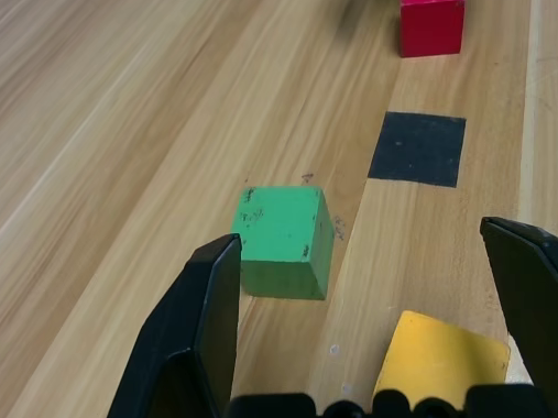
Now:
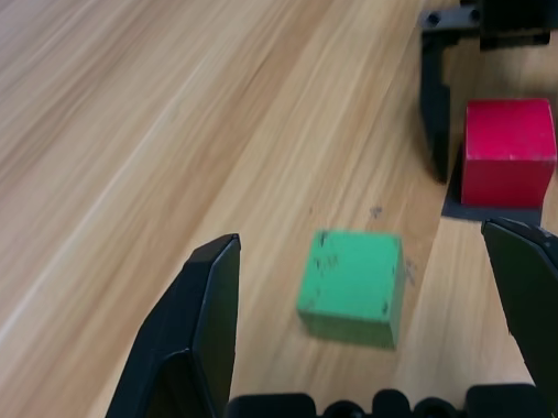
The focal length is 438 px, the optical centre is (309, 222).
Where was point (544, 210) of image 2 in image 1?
[460, 166]
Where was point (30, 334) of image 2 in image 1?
out of view
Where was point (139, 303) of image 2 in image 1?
[78, 276]
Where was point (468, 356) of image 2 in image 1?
[391, 299]
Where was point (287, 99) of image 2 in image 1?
[225, 80]
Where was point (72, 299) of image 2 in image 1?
[10, 278]
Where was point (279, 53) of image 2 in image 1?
[217, 38]
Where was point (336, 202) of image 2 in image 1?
[270, 171]
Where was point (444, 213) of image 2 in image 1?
[370, 175]
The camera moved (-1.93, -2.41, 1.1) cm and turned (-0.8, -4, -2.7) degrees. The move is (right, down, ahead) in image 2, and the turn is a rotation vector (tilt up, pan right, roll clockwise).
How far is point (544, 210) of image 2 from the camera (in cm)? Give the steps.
Match in image 1: (460, 166)
Lens distortion: small
With the camera's turn undone = (460, 166) rotated by (0.8, 4, 2.7) degrees = (498, 166)
Disparity in x = 498 − 544 = -46 px
Pixels from centre = 498 − 309 = 189 px
Depth = (focal length × move right − pixels from centre × move ahead) ÷ disparity = (438 × (-1.93) − 189 × 1.1) ÷ (-46) = (-845.34 − 207.9) ÷ (-46) = -1053.24 ÷ (-46) = 22.9 cm
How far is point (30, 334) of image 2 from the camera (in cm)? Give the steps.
Match in image 1: out of view, so can't triangulate
Estimated depth ≈ 24.9 cm
